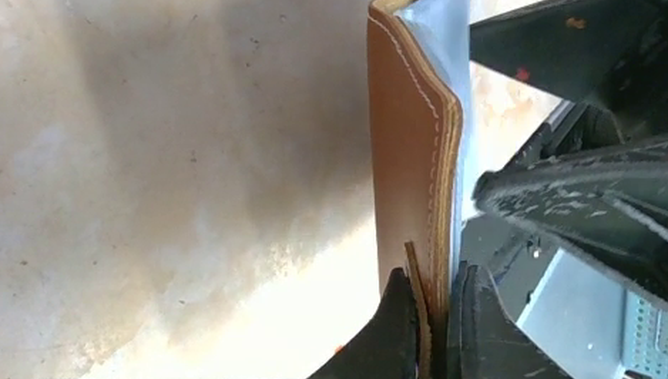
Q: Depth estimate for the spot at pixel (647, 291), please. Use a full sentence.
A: The range from the camera to the spot at pixel (647, 291) is 18.4 cm.
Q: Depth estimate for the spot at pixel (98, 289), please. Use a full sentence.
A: The range from the camera to the spot at pixel (98, 289) is 16.2 cm.
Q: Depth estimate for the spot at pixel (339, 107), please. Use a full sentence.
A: The range from the camera to the spot at pixel (339, 107) is 22.6 cm.
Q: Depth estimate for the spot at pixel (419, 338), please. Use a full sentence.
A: The range from the camera to the spot at pixel (419, 338) is 10.0 cm.
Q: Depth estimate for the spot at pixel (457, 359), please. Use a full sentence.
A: The range from the camera to the spot at pixel (457, 359) is 8.9 cm.
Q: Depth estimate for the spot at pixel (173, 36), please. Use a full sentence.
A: The range from the camera to the spot at pixel (173, 36) is 16.6 cm.
